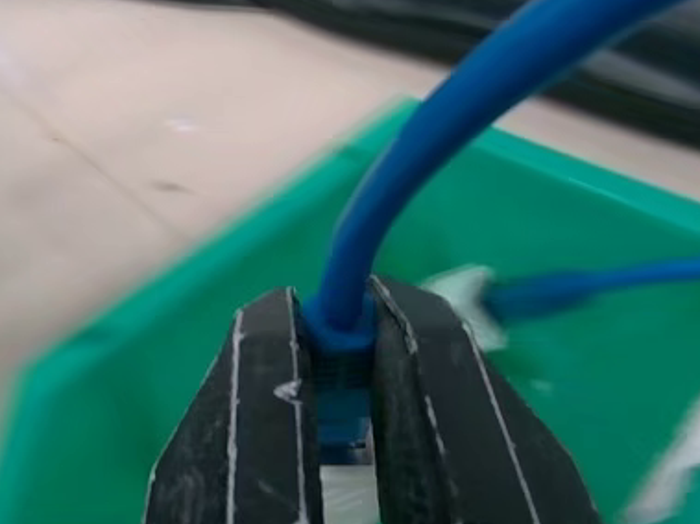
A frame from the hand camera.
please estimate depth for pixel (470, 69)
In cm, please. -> 6.5
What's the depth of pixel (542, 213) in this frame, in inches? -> 8.8
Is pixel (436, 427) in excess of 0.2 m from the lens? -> No
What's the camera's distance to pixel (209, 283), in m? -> 0.193
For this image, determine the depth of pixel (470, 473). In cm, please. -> 6.4
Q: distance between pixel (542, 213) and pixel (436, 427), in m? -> 0.166
